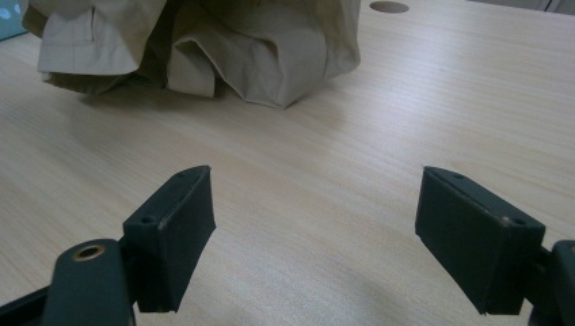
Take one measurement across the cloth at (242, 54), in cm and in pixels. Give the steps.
Actual size ≈ 21.0 cm
Edge pixels: (40, 54), (358, 54)
Size in pixels = 358 − 40 = 318 px
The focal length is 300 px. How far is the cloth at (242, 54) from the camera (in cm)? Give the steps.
Depth = focal length × actual size ÷ size in pixels = 300 × 21.0 ÷ 318 = 19.8 cm
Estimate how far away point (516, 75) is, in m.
0.246
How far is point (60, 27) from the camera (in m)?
0.187
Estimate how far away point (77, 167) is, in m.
0.171
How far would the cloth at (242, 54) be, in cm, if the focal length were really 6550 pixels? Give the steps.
Depth = focal length × actual size ÷ size in pixels = 6550 × 21.0 ÷ 318 = 432.5 cm
